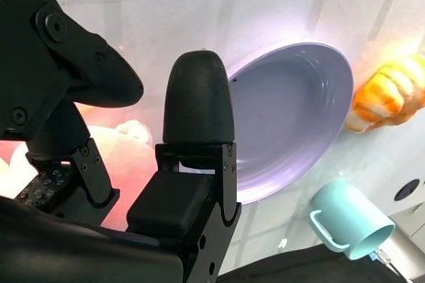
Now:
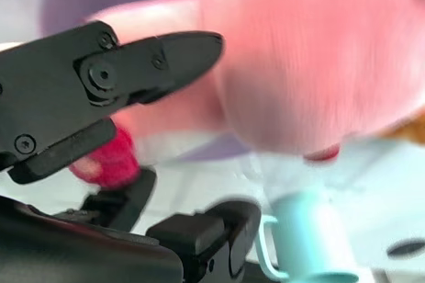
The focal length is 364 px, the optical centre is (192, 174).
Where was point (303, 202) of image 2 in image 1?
[335, 191]
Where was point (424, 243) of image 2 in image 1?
[418, 182]
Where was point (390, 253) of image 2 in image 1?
[397, 199]
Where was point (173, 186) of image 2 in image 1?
[244, 219]
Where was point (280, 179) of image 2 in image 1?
[312, 182]
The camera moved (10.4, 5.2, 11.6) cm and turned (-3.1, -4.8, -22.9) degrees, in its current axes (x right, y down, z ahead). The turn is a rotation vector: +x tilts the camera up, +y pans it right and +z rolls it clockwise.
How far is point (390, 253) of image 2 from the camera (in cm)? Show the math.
Match in image 1: (397, 199)
Lens distortion: small
Corrected for the turn = (397, 199) rotated by (3.1, 4.8, 22.9) degrees = (413, 268)
Shift in x = 413 - 390 = 23 px
Pixels from centre = 413 - 192 = 221 px
Depth = (focal length * move right - pixels from centre * move ahead) / shift = (364 * 10.4 - 221 * 11.6) / 23 = (3785.6 - 2563.6) / 23 = 1222 / 23 = 53.1 cm
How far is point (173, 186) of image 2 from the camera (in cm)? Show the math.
Match in image 1: (244, 219)
Lens distortion: small
Corrected for the turn = (244, 219) rotated by (3.1, 4.8, 22.9) degrees = (256, 223)
Shift in x = 256 - 173 = 83 px
Pixels from centre = 256 - 192 = 64 px
Depth = (focal length * move right - pixels from centre * move ahead) / shift = (364 * 10.4 - 64 * 11.6) / 83 = (3785.6 - 742.4) / 83 = 3043.2 / 83 = 36.7 cm
